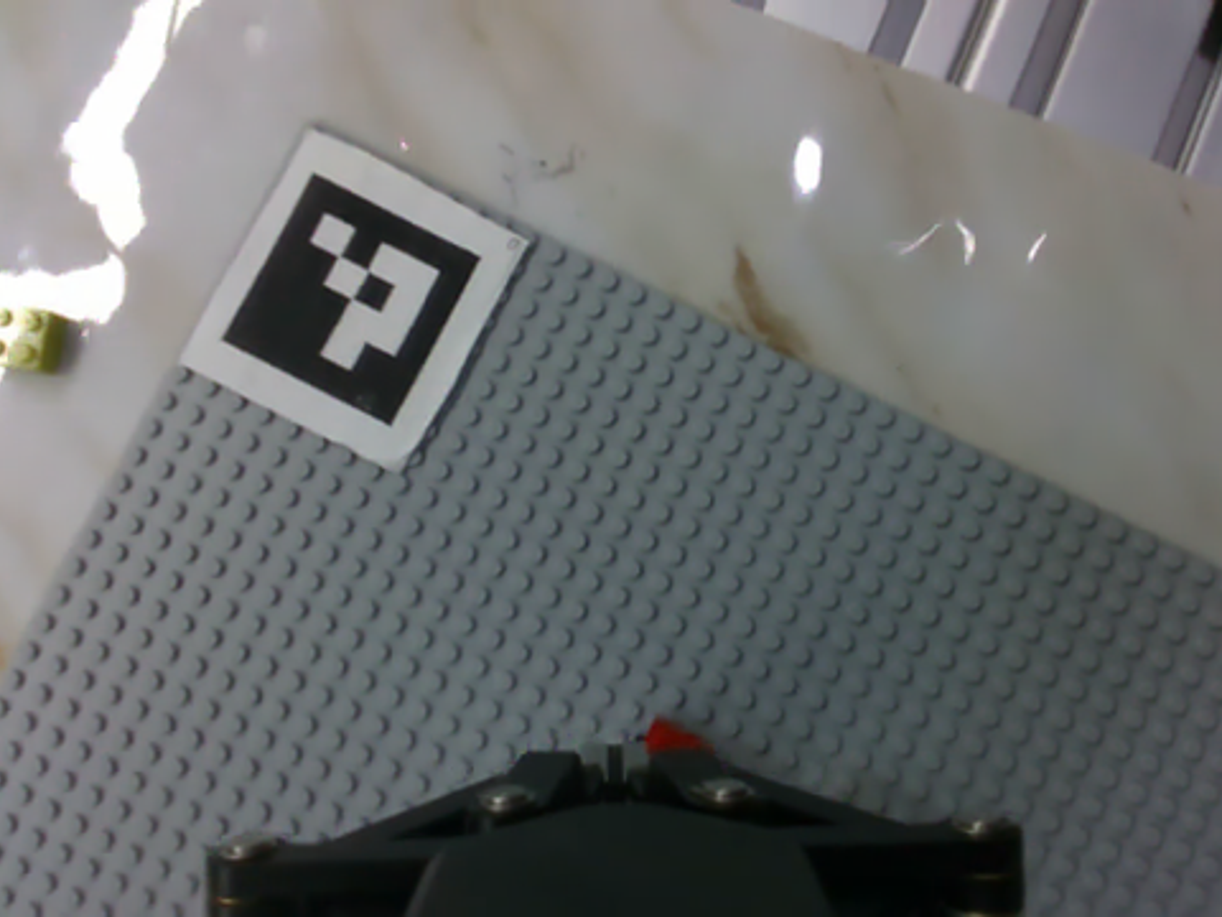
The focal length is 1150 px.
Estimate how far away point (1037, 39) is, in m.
0.308
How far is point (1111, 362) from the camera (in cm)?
29.7
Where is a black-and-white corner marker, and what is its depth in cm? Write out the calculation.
Location: (360, 291)
Edge pixels: (292, 418), (417, 181)
Size in the image = √((417 - 292)² + (418 - 181)²) = 268 px
Real size ≈ 7.0 cm
Distance from the camera = focal length × real size / size in the image = 1150 × 7.0 / 268 = 30.0 cm
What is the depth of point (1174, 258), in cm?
30.0
